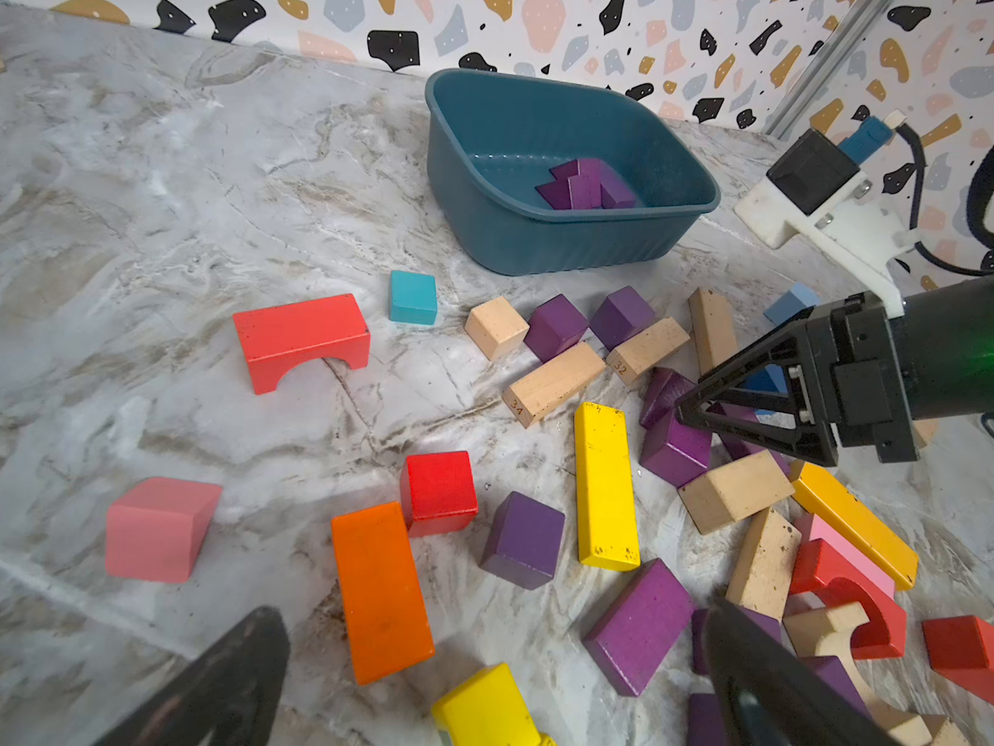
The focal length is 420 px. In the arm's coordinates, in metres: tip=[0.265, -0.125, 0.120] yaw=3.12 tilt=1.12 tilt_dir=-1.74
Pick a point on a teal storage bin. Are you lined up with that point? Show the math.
Teal storage bin: pixel (519, 226)
Going straight down, the gripper lands at: (434, 653)
Offset right in the image ≈ 0.031 m
Offset up in the image ≈ 0.223 m
Image right, in the arm's axes = (cos(yaw), sin(yaw)) = (cos(3.12), sin(3.12)) = (-1.000, 0.022)
Image up, in the arm's axes = (-sin(yaw), cos(yaw)) = (-0.022, -1.000)
Move = offset right × image right + offset up × image up = 0.031 × (-1.000, 0.022) + 0.223 × (-0.022, -1.000) = (-0.036, -0.222) m
Goal = tip + move = (0.265, -0.125) + (-0.036, -0.222) = (0.229, -0.347) m
Distance to move = √((-0.036)² + (-0.222)²) = 0.225 m
Lined up (within 0.02 m)? 0.225 ≥ 0.02, so no
